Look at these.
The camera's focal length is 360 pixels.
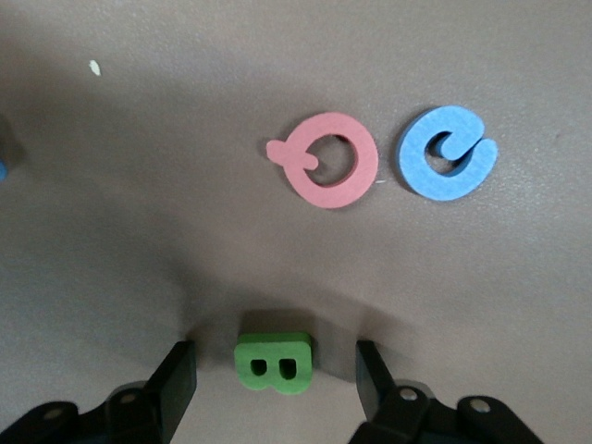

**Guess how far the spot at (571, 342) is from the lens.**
Roughly 14.3 cm from the viewpoint.

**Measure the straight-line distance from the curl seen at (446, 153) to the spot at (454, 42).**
Looks like 3.8 cm.

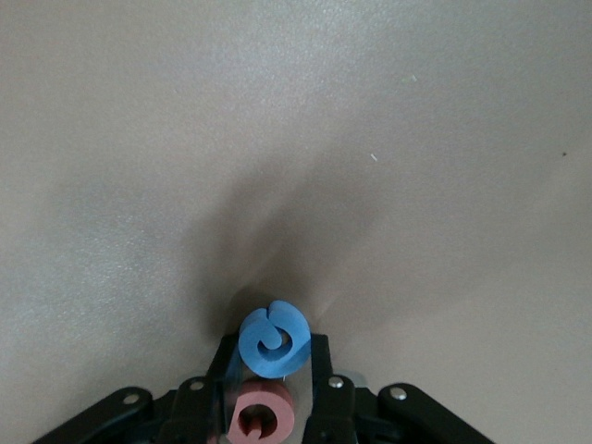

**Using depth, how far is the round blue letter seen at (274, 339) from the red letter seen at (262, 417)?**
4.8 cm

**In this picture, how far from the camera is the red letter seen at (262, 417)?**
16.7 cm or so.

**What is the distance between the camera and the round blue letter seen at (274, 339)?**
It's about 14.8 cm away.

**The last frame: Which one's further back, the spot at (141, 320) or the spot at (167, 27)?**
The spot at (141, 320) is more distant.

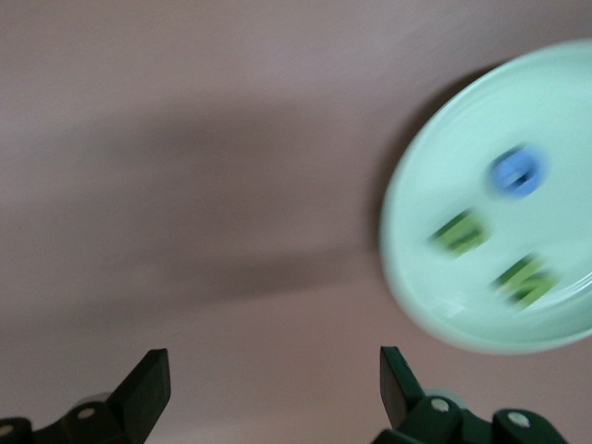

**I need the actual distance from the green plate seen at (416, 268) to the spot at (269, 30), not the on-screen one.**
I get 17.8 cm.

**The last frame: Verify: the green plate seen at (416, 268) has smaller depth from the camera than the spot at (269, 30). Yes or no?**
No.

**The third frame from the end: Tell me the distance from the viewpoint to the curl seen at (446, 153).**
It's about 12.1 cm away.

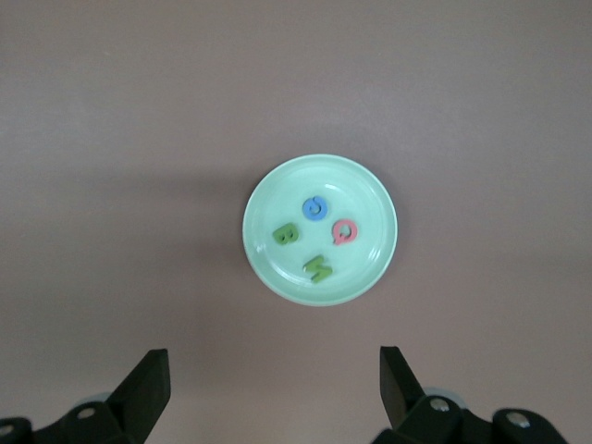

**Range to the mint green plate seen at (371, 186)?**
Its depth is about 45.5 cm.

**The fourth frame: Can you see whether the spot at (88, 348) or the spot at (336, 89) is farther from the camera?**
the spot at (88, 348)

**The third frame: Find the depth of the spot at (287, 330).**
Looks like 27.8 cm.

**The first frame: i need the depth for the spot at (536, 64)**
Estimated at 12.0 cm.

